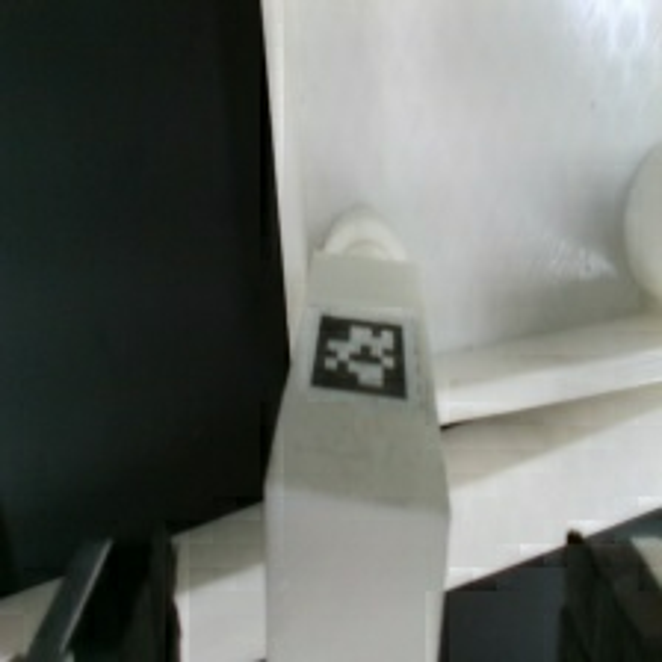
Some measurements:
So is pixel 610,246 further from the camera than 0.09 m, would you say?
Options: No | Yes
Yes
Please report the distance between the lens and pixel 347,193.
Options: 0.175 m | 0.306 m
0.175 m
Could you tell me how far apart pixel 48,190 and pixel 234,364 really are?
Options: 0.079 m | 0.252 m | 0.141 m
0.079 m
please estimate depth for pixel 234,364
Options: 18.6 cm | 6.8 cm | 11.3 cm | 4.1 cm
18.6 cm
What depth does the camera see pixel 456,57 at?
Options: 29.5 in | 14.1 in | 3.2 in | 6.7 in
6.7 in
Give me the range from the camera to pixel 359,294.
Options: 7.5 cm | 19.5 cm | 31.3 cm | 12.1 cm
12.1 cm
